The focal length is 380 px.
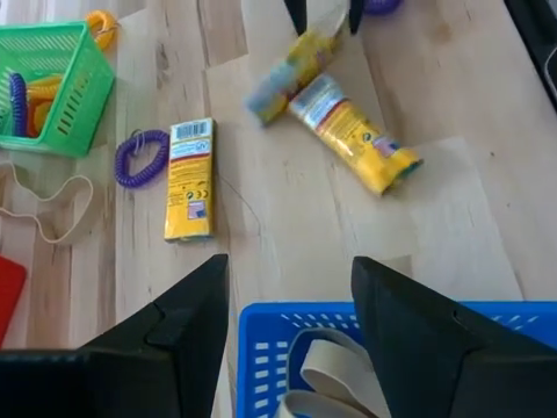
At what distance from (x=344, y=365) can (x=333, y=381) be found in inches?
0.59

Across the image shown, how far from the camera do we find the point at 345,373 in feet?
0.595

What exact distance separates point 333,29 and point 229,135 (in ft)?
0.353

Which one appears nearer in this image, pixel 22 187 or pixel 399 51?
pixel 399 51

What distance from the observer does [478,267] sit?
0.221 m

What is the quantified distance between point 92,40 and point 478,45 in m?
0.297

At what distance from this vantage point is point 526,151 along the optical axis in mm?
232

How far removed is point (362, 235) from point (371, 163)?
4.6cm

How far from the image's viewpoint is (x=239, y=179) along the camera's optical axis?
28.1cm

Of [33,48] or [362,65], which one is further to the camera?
[33,48]

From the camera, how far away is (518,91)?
24.4 cm

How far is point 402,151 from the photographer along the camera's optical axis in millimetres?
233

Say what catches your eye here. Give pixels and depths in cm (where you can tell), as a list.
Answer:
- tan band (327,372)
- blue basket (530,338)
- yellow block (190,179): 27.5 cm
- green basket (26,86): 33.9 cm

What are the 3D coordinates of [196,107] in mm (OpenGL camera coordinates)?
(-69, 85, -313)

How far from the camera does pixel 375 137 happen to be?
0.783 feet

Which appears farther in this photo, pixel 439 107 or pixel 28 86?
pixel 28 86

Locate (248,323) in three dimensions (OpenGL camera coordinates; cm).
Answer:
(-1.5, -5.7, -18.8)

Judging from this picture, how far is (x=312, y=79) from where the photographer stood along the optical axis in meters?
0.276
